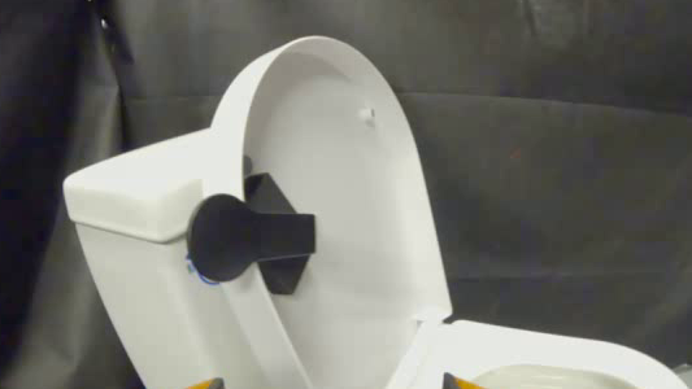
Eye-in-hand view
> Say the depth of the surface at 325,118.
0.40 metres
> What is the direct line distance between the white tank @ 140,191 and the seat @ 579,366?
0.52 metres
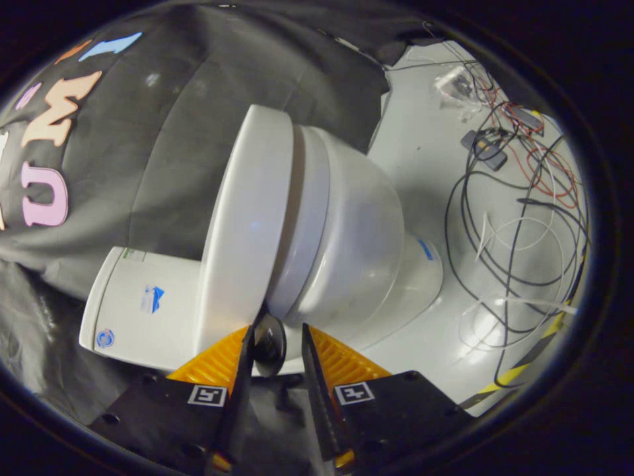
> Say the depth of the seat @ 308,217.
0.14 metres
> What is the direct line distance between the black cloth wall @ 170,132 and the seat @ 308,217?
0.64 metres
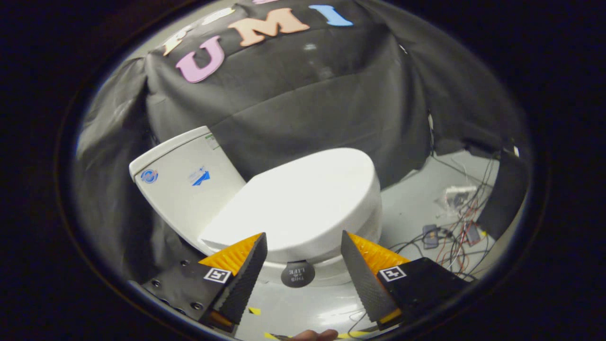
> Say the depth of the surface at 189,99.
0.52 metres
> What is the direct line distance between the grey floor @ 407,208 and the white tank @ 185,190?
0.85 metres
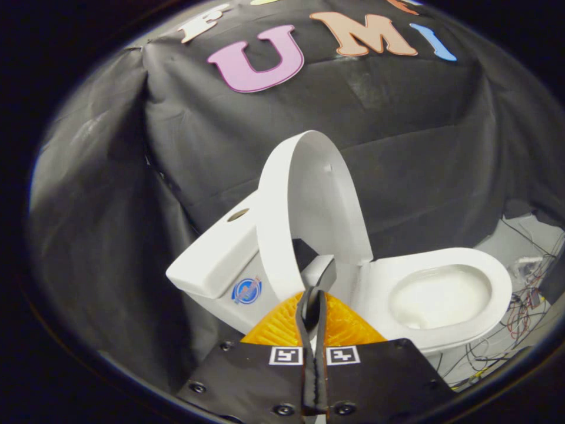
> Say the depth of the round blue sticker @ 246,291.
0.23 metres
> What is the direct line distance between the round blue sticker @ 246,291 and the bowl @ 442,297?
0.47 metres
